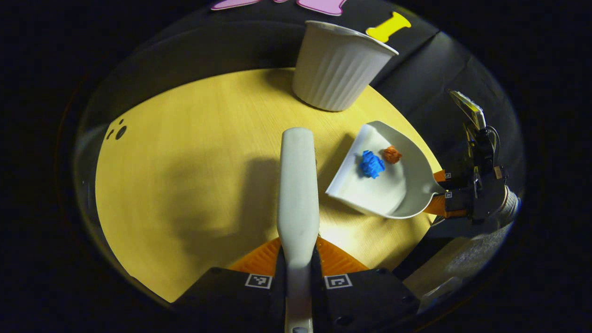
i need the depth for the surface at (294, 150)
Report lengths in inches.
5.2 in, roughly.
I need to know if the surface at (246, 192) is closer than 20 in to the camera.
Yep
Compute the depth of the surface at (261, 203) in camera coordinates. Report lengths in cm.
Around 22.6 cm.
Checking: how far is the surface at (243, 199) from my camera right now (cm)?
About 22.1 cm from the camera.
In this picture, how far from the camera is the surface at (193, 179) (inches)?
It's about 8.2 in away.
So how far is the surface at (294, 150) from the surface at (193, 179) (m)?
Roughly 0.191 m.
